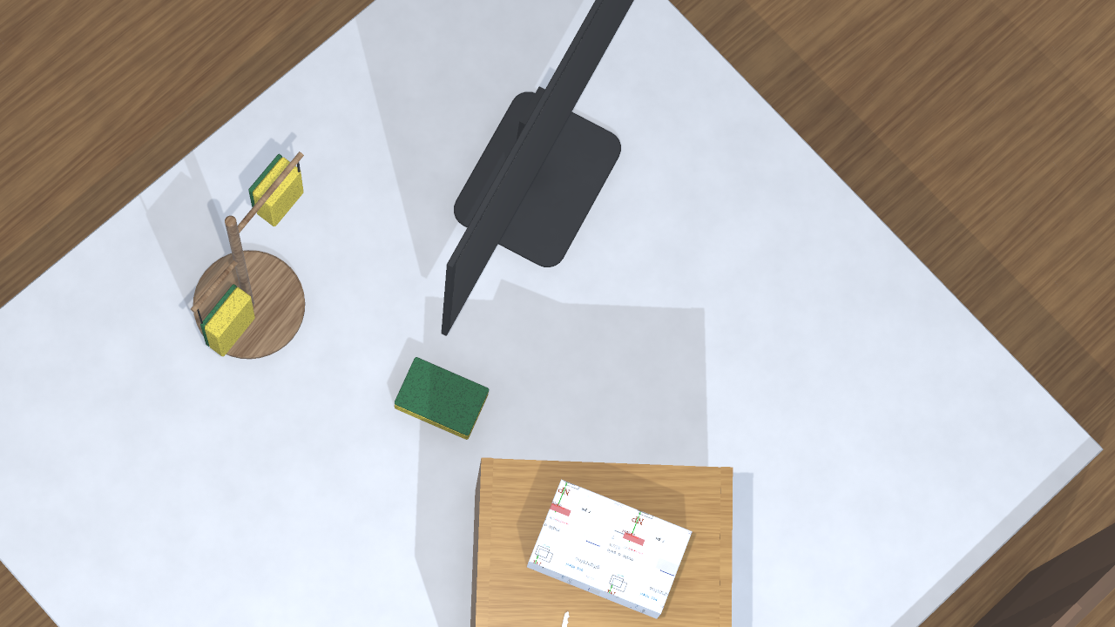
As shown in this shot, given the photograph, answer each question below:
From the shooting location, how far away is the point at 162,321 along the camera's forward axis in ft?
10.933

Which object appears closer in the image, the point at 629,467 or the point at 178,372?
the point at 629,467

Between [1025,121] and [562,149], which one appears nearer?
[562,149]

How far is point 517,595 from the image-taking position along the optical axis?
3.032 metres

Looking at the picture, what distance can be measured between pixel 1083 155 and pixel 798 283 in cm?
104.0

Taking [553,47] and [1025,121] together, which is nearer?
[553,47]

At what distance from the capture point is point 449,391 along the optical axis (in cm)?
330.1

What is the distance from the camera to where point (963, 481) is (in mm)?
3350

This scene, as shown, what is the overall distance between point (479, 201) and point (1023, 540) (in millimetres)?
1229

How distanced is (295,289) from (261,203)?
33.9 centimetres

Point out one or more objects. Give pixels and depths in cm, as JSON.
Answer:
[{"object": "sponge", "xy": [227, 320], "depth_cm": 317.3}]

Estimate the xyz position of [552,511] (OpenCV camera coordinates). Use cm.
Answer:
(-0.6, 24.5, 300.9)

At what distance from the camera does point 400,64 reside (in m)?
3.447

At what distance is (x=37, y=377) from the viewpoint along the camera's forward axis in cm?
330.2

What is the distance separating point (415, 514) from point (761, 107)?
0.763m

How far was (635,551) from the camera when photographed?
300.3 cm

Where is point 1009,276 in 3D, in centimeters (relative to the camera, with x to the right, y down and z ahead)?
(77.4, -6.3, 417.4)

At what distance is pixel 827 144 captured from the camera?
421.3cm
